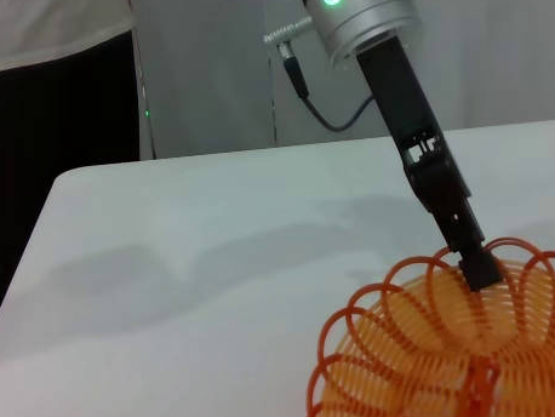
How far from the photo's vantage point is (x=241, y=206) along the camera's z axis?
0.63 meters

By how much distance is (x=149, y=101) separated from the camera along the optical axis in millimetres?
1520

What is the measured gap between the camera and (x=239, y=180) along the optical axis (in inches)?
26.97

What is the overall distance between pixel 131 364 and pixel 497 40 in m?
0.86

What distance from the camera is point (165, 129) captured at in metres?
1.55

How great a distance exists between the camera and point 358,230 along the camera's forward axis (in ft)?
1.91

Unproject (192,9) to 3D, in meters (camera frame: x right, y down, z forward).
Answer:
(-0.168, -0.394, 1.441)

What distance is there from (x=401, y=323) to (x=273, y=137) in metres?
1.21

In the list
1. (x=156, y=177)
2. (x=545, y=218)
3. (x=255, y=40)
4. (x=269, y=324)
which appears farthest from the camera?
(x=255, y=40)

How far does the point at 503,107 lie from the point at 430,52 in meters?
0.29

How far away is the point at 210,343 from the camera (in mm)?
457

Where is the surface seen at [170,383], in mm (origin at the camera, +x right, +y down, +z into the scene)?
(-61, 99, 424)

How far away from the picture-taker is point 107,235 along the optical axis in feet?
1.94

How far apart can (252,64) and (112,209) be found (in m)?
0.92

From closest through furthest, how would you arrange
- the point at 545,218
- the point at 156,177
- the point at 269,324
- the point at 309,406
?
1. the point at 309,406
2. the point at 269,324
3. the point at 545,218
4. the point at 156,177

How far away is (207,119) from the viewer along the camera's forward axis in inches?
60.46

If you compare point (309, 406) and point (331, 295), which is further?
point (331, 295)

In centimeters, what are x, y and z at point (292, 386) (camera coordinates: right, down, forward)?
(0.9, 10.0, 41.8)

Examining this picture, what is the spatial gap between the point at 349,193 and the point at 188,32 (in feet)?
2.99

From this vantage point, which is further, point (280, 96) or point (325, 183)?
point (280, 96)

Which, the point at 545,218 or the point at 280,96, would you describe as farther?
the point at 280,96

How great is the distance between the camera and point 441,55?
4.322 ft

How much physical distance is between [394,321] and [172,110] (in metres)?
1.20
